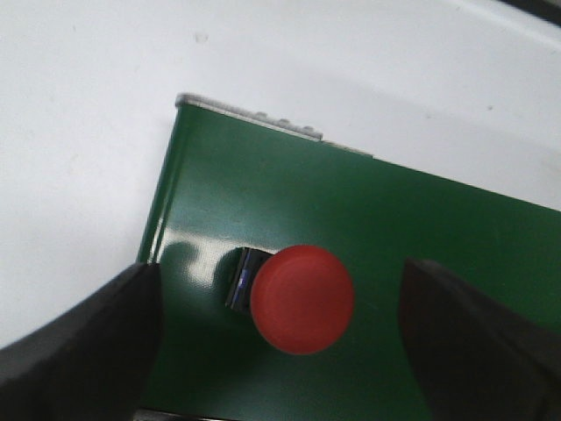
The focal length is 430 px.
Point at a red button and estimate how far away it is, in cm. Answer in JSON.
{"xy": [302, 294], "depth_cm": 16.3}
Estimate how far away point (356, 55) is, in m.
0.324
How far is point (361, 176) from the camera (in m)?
0.238
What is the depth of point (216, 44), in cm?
30.2
